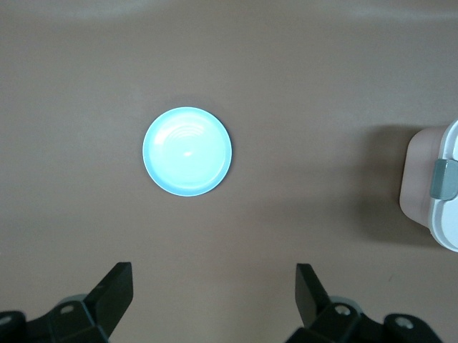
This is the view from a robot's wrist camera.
Is the gap between the fingertips and the light blue plate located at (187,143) smaller than 80 centimeters? Write 1 for yes and 0 for no.
1
